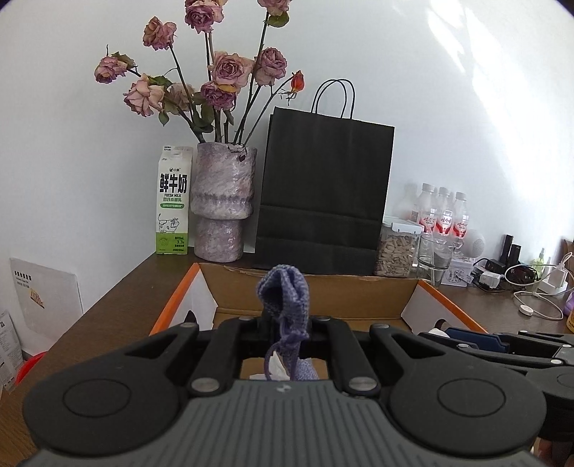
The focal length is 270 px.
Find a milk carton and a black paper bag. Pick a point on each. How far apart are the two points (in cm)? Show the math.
Milk carton: at (174, 167), depth ~ 51.2 cm
Black paper bag: at (327, 167), depth ~ 51.9 cm
Gap in the image plane ~ 31.6 cm
Depth gap = 51.9 - 51.2 = 0.7 cm
Total distance = sqrt(gap in the image plane**2 + depth gap**2) = sqrt(31.6**2 + 0.7**2) = 31.6 cm
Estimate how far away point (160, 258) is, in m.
0.525
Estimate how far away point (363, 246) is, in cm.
55.2
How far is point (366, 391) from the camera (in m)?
0.056
